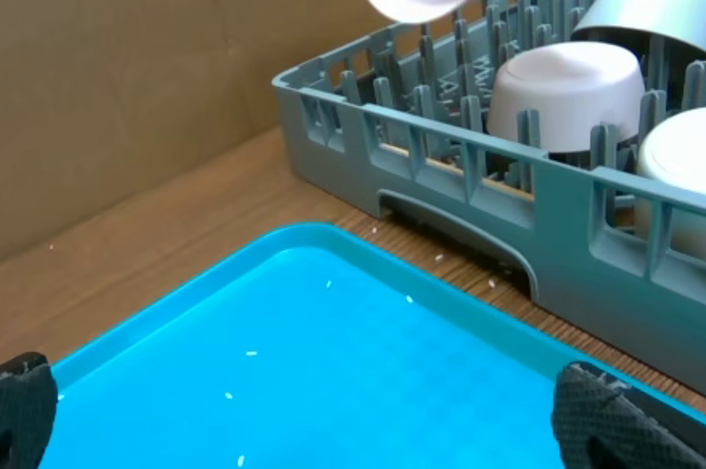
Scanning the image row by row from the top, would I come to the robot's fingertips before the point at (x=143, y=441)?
yes
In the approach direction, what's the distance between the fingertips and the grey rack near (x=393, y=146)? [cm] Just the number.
30.8
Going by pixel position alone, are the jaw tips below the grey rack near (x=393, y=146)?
yes
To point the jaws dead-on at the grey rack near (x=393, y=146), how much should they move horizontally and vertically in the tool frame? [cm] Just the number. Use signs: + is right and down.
6.6, 7.0
